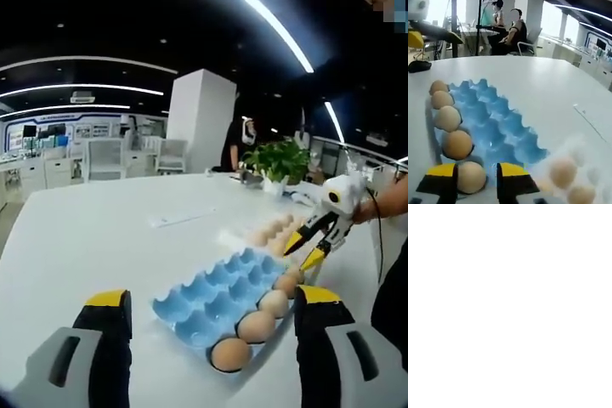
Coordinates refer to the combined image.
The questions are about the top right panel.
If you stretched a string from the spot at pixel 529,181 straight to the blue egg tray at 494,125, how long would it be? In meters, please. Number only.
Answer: 0.127
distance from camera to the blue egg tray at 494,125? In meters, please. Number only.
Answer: 0.192
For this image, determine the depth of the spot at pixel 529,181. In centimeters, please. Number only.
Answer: 7.4
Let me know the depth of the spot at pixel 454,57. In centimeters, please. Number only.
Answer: 69.1
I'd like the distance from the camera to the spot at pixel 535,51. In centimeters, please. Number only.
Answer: 209.9
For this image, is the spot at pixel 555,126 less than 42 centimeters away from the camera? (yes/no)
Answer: Yes
